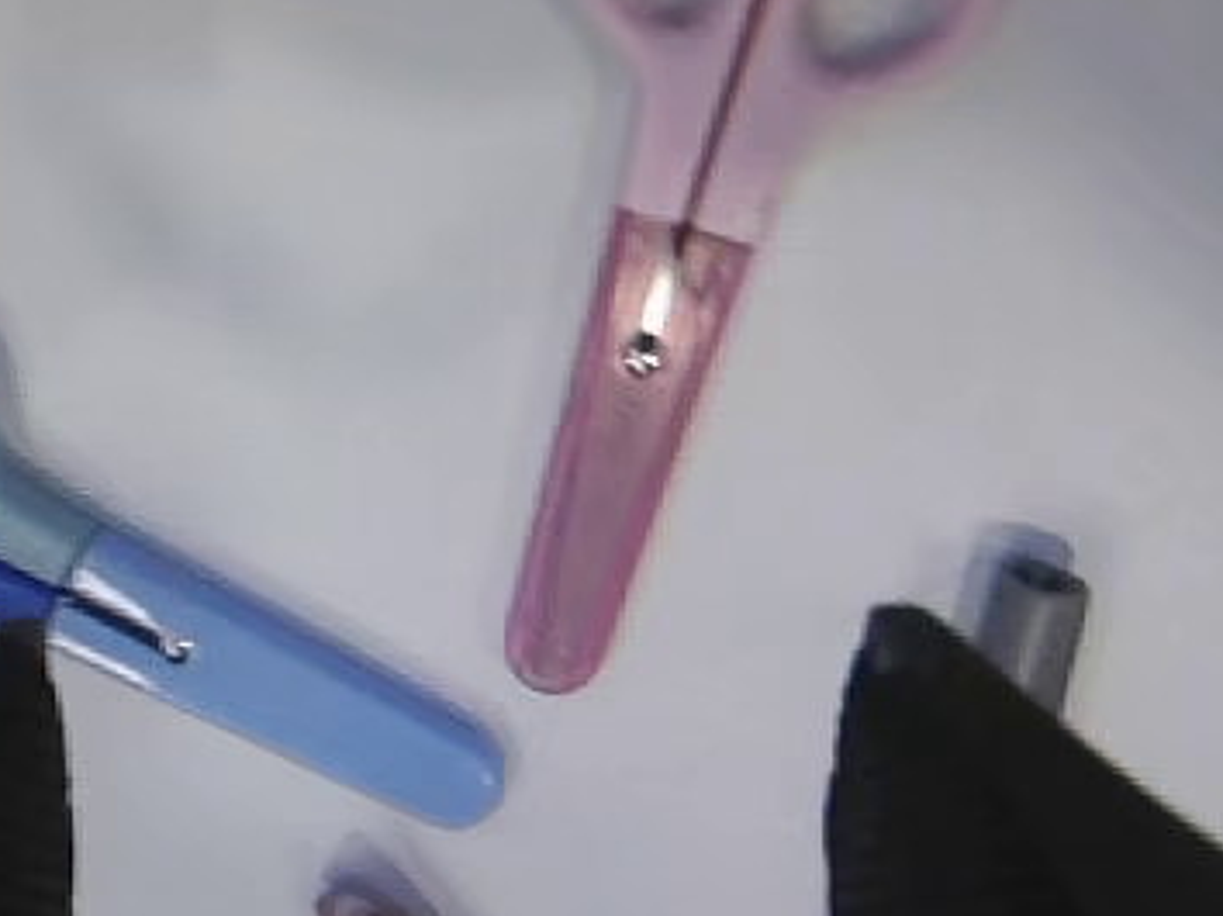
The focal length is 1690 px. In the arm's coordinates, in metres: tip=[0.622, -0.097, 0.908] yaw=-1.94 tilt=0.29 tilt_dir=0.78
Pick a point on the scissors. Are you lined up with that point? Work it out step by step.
Scissors: pixel (737, 84)
Where the gripper would land: (633, 265)
Offset right in the picture ≈ 0.012 m
Offset up in the picture ≈ 0.023 m
Picture right, in the arm's axes = (cos(yaw), sin(yaw)) = (cos(-1.94), sin(-1.94)) = (-0.361, -0.933)
Picture up, in the arm's axes = (-sin(yaw), cos(yaw)) = (0.933, -0.361)
Move = offset right · picture right + offset up · picture up = 0.012 · (-0.361, -0.933) + 0.023 · (0.933, -0.361) = (0.017, -0.019) m
Goal = tip + move = (0.622, -0.097) + (0.017, -0.019) = (0.639, -0.116) m
Distance to move = √(0.017² + (-0.019)²) = 0.025 m
Lined up (within 0.02 m)? 0.025 ≥ 0.02, so no
